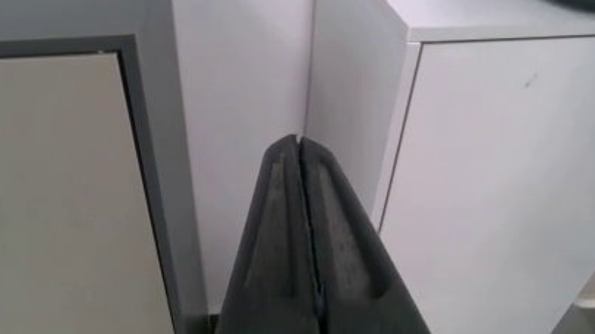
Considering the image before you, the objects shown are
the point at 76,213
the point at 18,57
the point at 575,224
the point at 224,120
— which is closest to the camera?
the point at 18,57

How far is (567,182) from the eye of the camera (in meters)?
0.362

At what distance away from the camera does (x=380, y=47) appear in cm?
30.9

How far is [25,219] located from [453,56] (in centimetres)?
28.9

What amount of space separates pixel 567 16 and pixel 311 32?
27.7 cm

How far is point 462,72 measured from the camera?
285 millimetres

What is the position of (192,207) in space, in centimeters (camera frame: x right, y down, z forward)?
(-13.2, 5.1, 59.2)

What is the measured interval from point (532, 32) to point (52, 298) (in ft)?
1.244

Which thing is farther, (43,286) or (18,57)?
(43,286)

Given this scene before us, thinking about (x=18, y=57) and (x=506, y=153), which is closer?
(x=18, y=57)

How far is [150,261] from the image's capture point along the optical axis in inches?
13.85

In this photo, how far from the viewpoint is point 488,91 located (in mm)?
298

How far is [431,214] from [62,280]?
0.283 meters

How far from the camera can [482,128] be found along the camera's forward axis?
0.315 metres

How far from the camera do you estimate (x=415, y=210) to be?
35.4 centimetres

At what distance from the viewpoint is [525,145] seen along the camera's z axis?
0.331m

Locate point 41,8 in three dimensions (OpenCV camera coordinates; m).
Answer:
(-0.152, -0.094, 0.272)

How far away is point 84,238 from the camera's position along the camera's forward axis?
0.327 metres

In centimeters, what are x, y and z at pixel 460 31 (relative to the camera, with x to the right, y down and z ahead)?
(8.9, -7.4, 26.9)

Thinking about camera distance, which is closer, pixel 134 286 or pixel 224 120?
pixel 134 286

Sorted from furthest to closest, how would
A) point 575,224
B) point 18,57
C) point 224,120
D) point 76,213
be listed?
point 224,120 > point 575,224 > point 76,213 > point 18,57

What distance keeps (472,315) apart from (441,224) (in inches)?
5.73

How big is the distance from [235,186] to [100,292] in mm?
286
